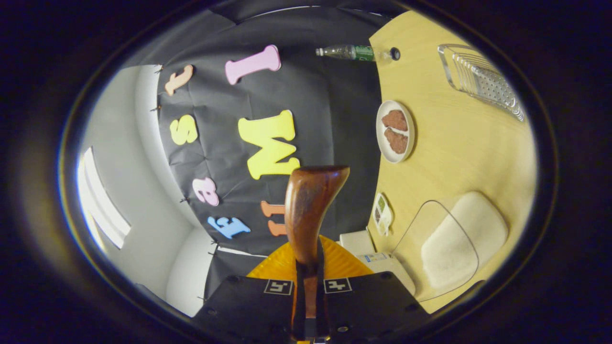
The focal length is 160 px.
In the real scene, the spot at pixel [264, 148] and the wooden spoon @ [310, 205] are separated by 66.3 centimetres, point to point.
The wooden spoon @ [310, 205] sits 8.1 centimetres from the camera.
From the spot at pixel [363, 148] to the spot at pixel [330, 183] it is 62.2 centimetres.
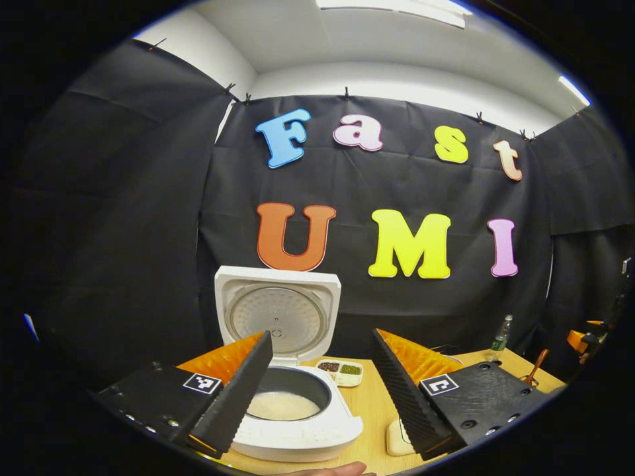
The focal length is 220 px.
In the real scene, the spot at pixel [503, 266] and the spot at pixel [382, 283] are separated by 56.5 centimetres, point to point.
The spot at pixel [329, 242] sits 78.2 centimetres from the camera.
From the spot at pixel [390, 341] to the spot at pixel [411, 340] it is 76.5 centimetres.
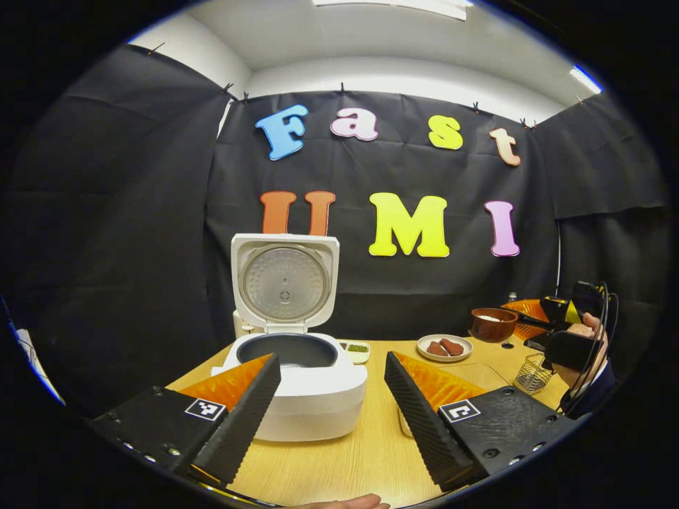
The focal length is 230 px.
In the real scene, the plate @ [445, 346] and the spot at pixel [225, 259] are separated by 90.5 centimetres, point to point.
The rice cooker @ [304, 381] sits 24.1 centimetres from the camera.
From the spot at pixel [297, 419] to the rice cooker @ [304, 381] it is 6.8 centimetres.
